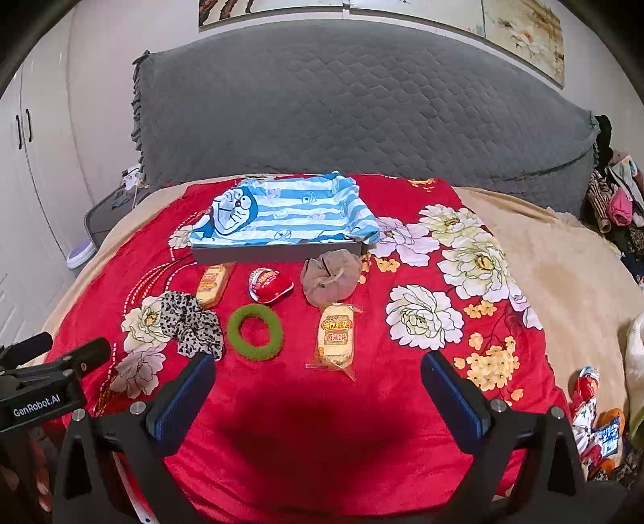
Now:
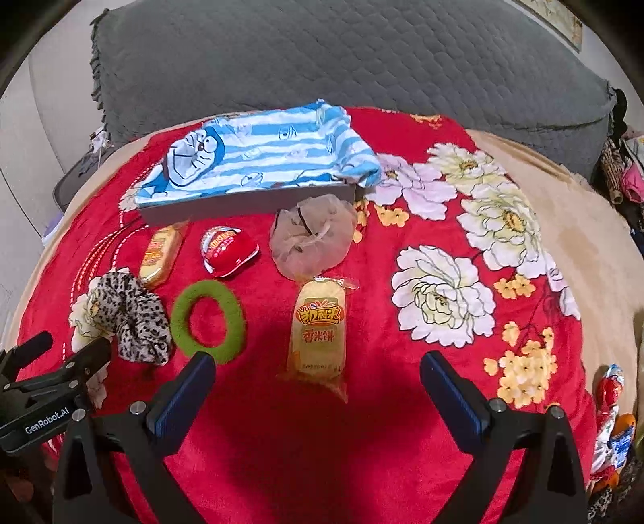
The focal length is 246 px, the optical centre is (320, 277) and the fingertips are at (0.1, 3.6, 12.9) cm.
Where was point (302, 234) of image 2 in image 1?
[324, 275]
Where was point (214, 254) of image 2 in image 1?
[261, 286]
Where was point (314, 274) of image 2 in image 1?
[332, 302]
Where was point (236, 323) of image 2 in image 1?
[277, 333]
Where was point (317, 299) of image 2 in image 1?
[335, 315]
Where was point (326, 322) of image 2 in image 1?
[341, 329]
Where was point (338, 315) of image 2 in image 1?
[349, 325]
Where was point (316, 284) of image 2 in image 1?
[334, 307]
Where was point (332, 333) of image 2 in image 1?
[344, 336]
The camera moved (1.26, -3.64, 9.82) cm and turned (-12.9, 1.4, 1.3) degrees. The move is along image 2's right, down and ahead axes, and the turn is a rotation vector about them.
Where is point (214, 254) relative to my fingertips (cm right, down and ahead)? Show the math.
In image 1: (261, 286)
Lens distortion: too large to triangulate
Depth ≈ 20.6 cm
Right of the camera ≈ -9.6 cm
Down from the camera ≈ -2.1 cm
From the fingertips = (right, down, depth) − fingertips = (-9.6, -2.1, 20.6) − (0.1, 3.6, 12.9) = (-9.7, -5.7, 7.7) cm
If I closed now, would that point be between the fingertips? no
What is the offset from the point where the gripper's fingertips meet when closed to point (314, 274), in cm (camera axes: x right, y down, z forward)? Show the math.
In image 1: (332, 302)
Lens distortion: small
With the camera's turn undone = (332, 302) rotated by (12.9, -1.4, -1.3) degrees = (326, 246)
Shift in y = 246 − 274 = -28 px
Pixels from centre = 246 − 277 = -31 px
Depth = (focal length × move down − pixels from centre × move ahead) ÷ shift = (246 × (-3.64) − (-31) × 9.82) ÷ (-28) = (-895.44 − (-304.42)) ÷ (-28) = -591.02 ÷ (-28) = 21.1 cm
Right of the camera = (x − centre x) × depth ÷ focal length = (314 − 320) × 21.1 ÷ 246 = -0.5 cm
Down from the camera = (y − centre y) × depth ÷ focal length = (274 − 277) × 21.1 ÷ 246 = -0.3 cm
From the fingertips = (right, down, depth) − fingertips = (-0.5, -0.3, 21.1) − (0.1, 3.6, 12.9) = (-0.6, -3.9, 8.2) cm
If I closed now, would that point be between the fingertips? no
